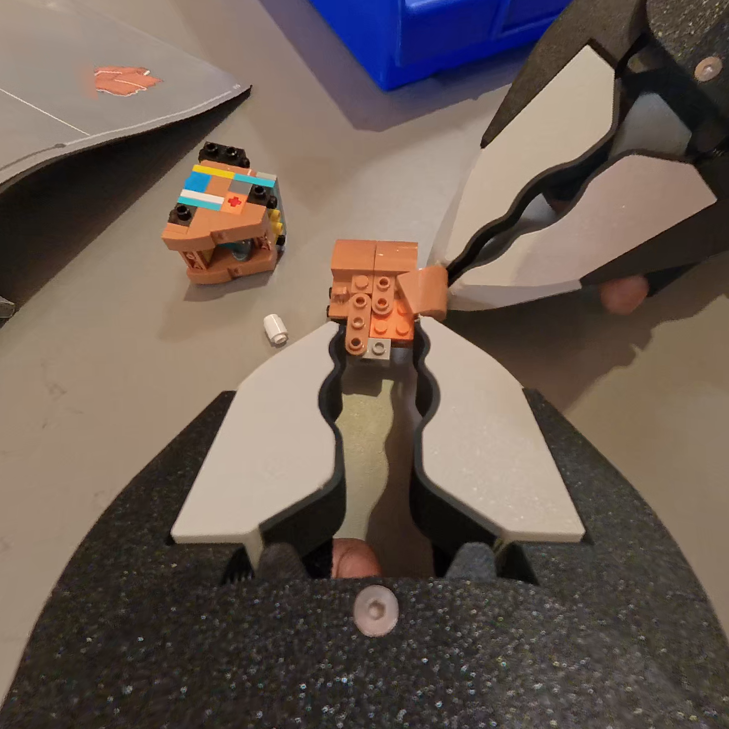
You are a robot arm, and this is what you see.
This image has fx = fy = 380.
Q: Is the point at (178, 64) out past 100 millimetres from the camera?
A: yes
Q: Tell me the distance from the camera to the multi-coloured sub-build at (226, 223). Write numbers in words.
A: one hundred forty-two millimetres
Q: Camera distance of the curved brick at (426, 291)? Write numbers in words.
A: one hundred thirty-five millimetres
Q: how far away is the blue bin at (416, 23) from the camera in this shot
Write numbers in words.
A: one hundred sixty-nine millimetres
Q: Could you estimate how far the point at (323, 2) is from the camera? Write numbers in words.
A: two hundred twenty millimetres
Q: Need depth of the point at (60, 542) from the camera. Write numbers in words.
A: one hundred thirty-six millimetres
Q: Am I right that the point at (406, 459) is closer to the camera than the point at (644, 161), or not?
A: no
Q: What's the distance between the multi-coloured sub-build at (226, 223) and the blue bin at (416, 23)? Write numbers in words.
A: one hundred thirty-two millimetres
